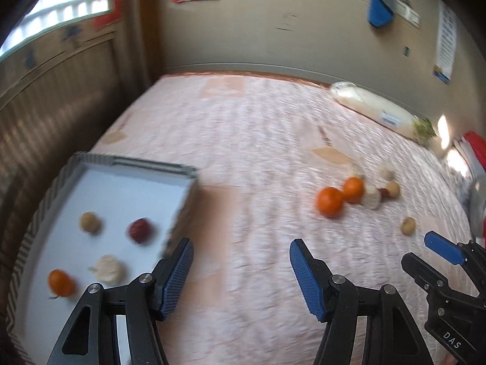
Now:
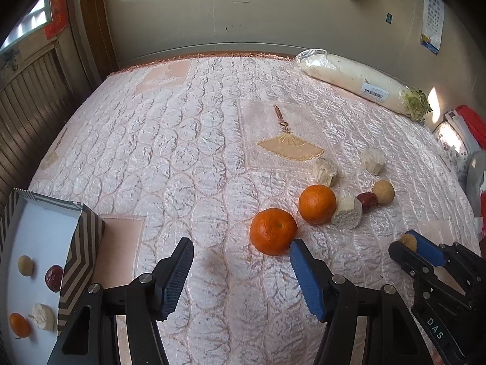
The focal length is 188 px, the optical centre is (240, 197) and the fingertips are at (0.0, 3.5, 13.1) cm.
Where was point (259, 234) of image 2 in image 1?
[322, 200]
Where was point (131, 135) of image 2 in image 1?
[211, 129]
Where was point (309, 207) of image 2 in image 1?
[350, 189]
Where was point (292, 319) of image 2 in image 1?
[342, 259]
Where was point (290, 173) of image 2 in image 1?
[333, 171]
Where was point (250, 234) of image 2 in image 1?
[315, 202]
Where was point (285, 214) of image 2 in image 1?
[337, 190]
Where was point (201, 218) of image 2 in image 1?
[281, 191]
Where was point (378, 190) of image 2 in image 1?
[389, 187]
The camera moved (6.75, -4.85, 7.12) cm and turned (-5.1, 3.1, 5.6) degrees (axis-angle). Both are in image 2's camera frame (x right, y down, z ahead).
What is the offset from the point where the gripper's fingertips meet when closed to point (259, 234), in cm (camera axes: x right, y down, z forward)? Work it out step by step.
Match in image 1: (322, 200)
Lens distortion: small
With the camera's turn undone = (322, 200) rotated by (5.1, -3.1, -5.6) degrees = (310, 176)
Disparity in y = 176 − 234 = -58 px
Pixels from centre = 176 − 197 = -21 px
Depth = (focal length × move down − pixels from centre × move ahead) / disparity = (188 × (-4.85) − (-21) × 7.12) / (-58) = (-911.8 − (-149.52)) / (-58) = -762.28 / (-58) = 13.1 cm
Right of the camera = (x − centre x) × depth / focal length = (259 − 240) × 13.1 / 188 = 1.3 cm
Down from the camera = (y − centre y) × depth / focal length = (234 − 197) × 13.1 / 188 = 2.6 cm
From the fingertips = (right, down, depth) − fingertips = (1.3, 2.6, 13.1) − (0.0, 3.5, 13.1) = (1.3, -0.9, 0.0) cm
Between the fingers? yes
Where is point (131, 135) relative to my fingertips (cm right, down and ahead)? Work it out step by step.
Match in image 1: (211, 129)
Lens distortion: too large to triangulate
Depth ≈ 20.7 cm
Right of the camera ≈ -14.3 cm
Down from the camera ≈ -8.1 cm
From the fingertips = (right, down, depth) − fingertips = (-14.3, -8.1, 20.7) − (0.0, 3.5, 13.1) = (-14.3, -11.6, 7.6) cm
Between the fingers? no
